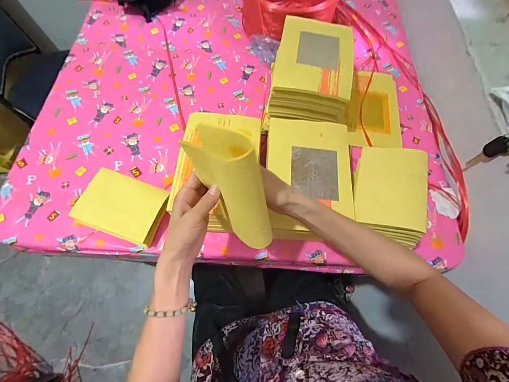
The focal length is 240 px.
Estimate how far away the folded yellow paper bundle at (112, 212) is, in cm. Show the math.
Edges: (83, 192), (160, 221)
Physical size: about 16.9 cm
Size in pixels = sqrt((160 - 83)^2 + (221 - 192)^2) = 82 px
Distance from the camera = focal length * physical size / size in pixels = 240 * 16.9 / 82 = 49.5 cm
